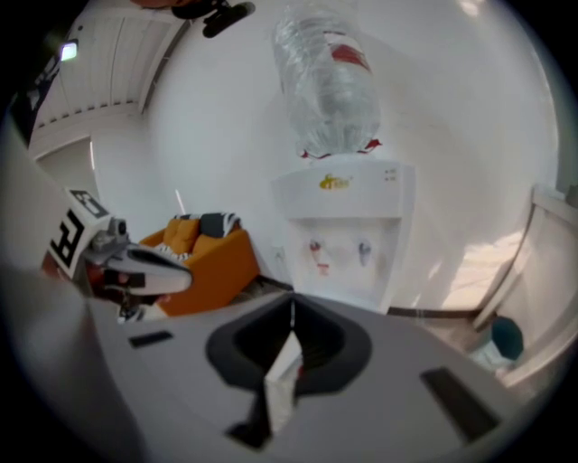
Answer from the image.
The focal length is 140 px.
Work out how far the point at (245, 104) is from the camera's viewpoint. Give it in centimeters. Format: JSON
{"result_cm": 54}
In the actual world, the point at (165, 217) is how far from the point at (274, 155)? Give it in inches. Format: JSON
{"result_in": 106}
